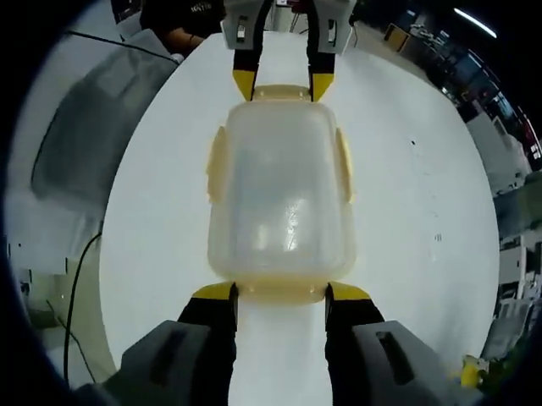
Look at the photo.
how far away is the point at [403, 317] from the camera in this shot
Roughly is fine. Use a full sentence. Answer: The distance between the camera and the point at [403, 317] comes out to 193 mm.
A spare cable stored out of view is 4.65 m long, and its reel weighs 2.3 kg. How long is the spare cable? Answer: The spare cable is 4.65 m long.
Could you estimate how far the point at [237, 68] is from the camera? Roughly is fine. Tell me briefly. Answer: The point at [237, 68] is at a depth of 125 mm.
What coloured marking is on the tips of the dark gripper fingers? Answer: The tips of the gripper fingers are marked in yellow.
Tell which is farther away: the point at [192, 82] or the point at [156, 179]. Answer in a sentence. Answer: Between the point at [192, 82] and the point at [156, 179], the one lying at greater depth is the point at [192, 82].
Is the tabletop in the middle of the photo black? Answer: No, the tabletop is white.
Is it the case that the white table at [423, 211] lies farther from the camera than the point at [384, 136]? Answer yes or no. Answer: no
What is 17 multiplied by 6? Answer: 102
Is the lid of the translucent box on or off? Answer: It appears to be on.
